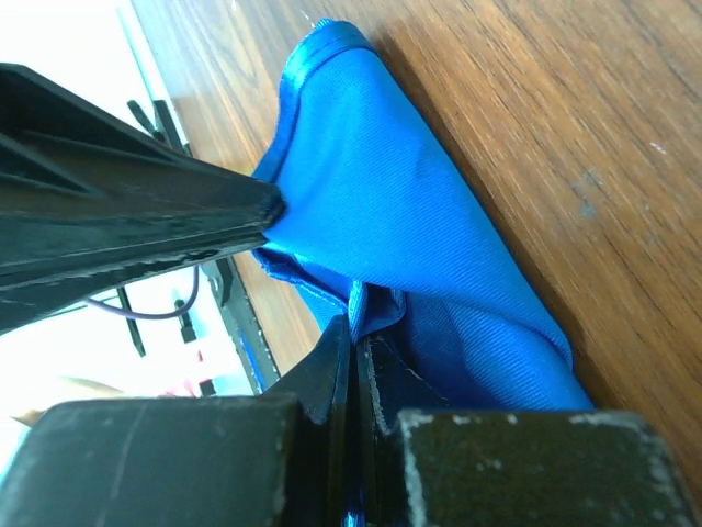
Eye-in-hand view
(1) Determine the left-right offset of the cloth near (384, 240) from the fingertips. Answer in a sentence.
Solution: The lateral shift required before the jaws line up with the cloth is 0.7 centimetres to the right.
